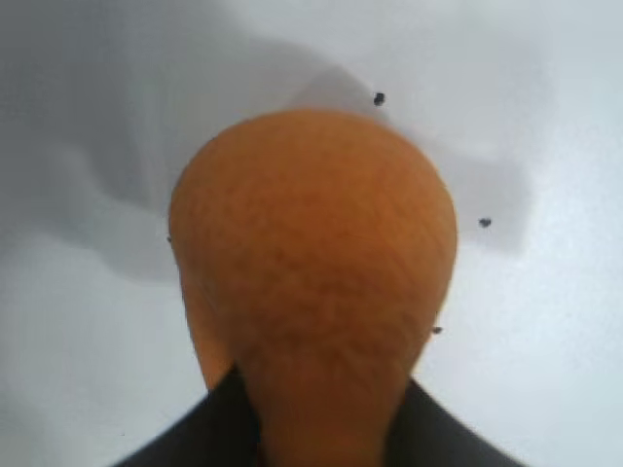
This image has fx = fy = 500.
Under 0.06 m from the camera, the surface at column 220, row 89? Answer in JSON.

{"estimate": false}

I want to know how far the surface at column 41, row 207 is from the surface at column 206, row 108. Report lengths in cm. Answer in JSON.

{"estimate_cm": 6.0}

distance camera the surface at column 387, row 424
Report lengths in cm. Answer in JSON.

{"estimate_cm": 7.4}

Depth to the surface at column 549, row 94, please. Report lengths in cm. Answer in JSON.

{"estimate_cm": 13.4}

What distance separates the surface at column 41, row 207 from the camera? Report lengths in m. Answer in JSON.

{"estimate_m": 0.149}

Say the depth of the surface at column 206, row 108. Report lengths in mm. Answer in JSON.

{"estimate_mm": 138}

